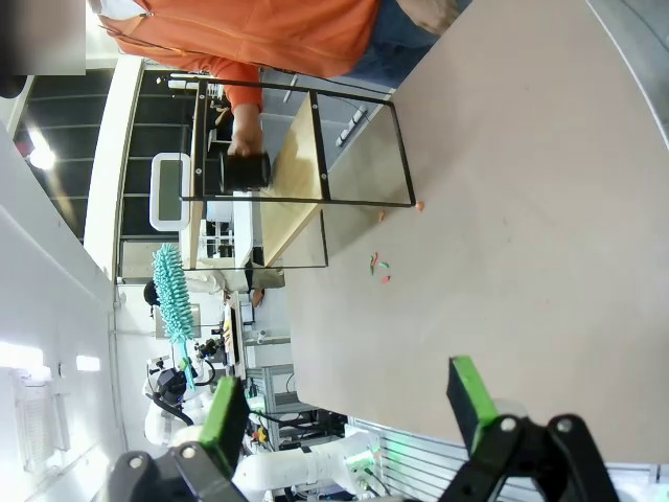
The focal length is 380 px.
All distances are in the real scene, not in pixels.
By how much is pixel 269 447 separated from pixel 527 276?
2.374 meters

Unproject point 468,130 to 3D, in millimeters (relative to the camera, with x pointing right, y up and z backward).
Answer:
(182, 175, -470)

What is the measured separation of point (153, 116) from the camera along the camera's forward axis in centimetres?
615.6

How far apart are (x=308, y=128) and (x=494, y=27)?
0.326 m

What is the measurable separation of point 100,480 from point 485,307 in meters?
4.960

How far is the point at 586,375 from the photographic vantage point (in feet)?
1.011

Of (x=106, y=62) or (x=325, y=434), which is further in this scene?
(x=106, y=62)

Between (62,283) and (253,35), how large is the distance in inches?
152.95

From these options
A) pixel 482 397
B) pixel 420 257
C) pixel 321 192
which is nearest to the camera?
pixel 482 397

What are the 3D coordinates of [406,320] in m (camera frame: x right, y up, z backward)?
(0.120, -0.104, -0.624)

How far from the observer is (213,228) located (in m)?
5.255

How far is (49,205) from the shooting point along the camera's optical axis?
282.9 cm

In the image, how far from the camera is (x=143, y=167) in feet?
19.677

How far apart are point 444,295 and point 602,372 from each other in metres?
0.267

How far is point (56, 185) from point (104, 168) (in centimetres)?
92.2

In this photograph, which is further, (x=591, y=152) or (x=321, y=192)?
(x=321, y=192)

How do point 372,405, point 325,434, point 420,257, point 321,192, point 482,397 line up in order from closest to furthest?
point 482,397 < point 321,192 < point 420,257 < point 372,405 < point 325,434

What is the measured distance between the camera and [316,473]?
93.6 centimetres

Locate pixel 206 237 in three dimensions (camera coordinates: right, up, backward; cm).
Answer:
(-184.4, 29.9, -516.4)

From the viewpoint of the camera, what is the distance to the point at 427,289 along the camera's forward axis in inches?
22.48

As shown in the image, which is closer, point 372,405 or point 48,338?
point 372,405

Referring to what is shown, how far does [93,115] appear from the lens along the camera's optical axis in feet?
18.128

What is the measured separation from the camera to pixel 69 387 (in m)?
3.110
